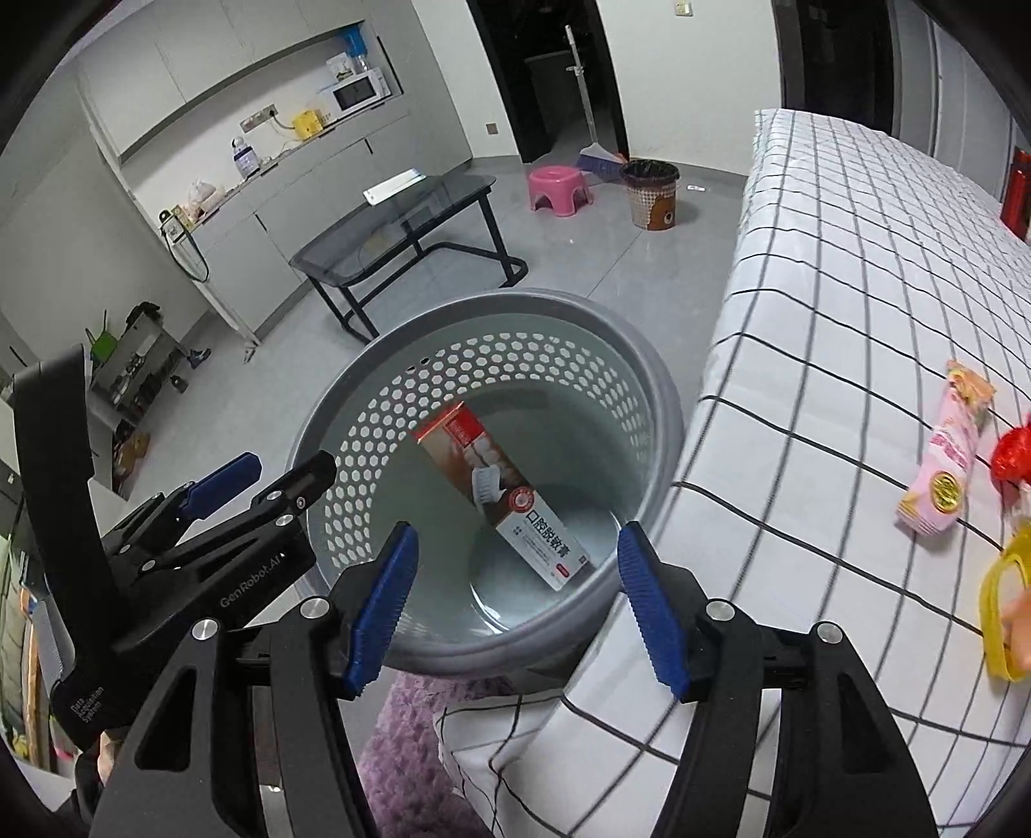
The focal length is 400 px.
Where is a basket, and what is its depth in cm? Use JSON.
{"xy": [567, 388], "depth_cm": 33.7}
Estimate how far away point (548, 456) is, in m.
0.397
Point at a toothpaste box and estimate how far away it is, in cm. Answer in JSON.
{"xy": [452, 438], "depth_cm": 35.0}
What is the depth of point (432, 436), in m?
0.348
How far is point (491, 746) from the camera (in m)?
0.143
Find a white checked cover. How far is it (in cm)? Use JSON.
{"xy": [814, 539], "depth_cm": 12.2}
